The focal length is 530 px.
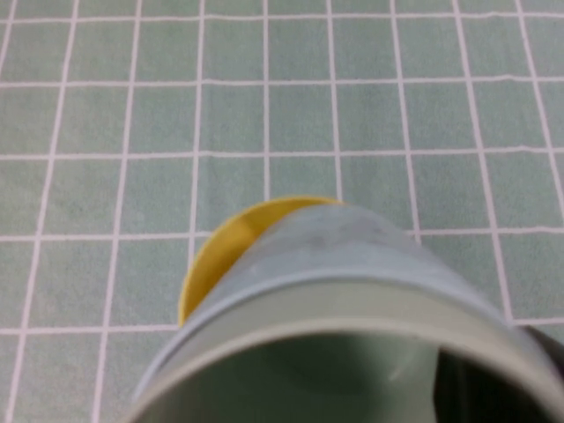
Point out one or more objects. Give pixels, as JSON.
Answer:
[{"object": "blue wall", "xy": [336, 251]}]

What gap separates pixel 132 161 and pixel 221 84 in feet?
0.24

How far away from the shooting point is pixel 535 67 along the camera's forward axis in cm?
33.8

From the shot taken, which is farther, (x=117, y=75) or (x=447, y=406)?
(x=117, y=75)

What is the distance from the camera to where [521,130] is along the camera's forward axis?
320 millimetres

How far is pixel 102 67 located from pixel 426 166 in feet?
0.69

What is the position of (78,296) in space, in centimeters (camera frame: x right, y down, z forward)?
(-10.3, 4.1, 28.1)

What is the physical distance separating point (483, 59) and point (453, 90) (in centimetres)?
3.2

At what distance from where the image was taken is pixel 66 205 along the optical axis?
30.2 centimetres

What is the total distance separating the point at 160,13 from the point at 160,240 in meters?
0.16

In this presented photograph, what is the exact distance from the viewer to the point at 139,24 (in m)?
0.35

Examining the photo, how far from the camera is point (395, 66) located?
339 millimetres

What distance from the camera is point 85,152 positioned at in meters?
0.32

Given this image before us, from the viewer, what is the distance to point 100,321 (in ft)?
0.91

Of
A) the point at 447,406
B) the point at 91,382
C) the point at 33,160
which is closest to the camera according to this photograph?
the point at 447,406

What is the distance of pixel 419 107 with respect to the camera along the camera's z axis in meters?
0.33

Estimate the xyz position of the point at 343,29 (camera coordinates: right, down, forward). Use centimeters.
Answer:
(4.4, -12.5, 35.1)

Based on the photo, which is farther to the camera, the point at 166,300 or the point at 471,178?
the point at 471,178
